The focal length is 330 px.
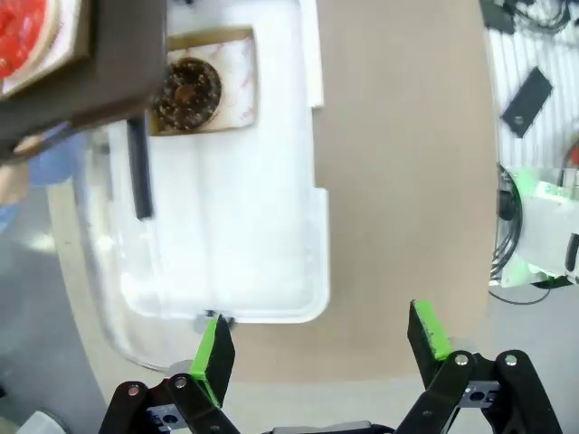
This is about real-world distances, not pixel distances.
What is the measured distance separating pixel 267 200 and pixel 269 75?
0.16 meters

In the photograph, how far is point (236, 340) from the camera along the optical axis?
1.544 feet

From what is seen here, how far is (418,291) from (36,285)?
2.12 m

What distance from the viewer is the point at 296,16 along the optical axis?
35.8 cm

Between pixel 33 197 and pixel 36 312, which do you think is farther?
pixel 36 312

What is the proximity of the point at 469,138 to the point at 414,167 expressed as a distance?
90 millimetres

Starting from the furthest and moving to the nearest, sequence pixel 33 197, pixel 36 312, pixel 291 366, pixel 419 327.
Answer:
pixel 36 312
pixel 33 197
pixel 291 366
pixel 419 327

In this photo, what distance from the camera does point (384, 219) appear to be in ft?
1.36

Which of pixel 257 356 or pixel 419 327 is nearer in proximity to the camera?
pixel 419 327

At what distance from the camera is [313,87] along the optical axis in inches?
14.34

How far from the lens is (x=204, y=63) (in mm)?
363

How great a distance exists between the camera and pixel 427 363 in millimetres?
103

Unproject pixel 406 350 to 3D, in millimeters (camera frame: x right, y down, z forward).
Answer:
(180, 196, 453)

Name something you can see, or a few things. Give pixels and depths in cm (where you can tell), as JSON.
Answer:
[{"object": "red donut", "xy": [22, 37]}, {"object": "chocolate donut", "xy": [189, 93], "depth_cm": 36.9}]

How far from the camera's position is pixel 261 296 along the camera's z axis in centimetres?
44.2

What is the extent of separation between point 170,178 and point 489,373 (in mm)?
417

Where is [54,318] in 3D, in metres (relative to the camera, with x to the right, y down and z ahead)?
(-1.465, 0.607, 1.623)

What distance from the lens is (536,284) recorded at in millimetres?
563
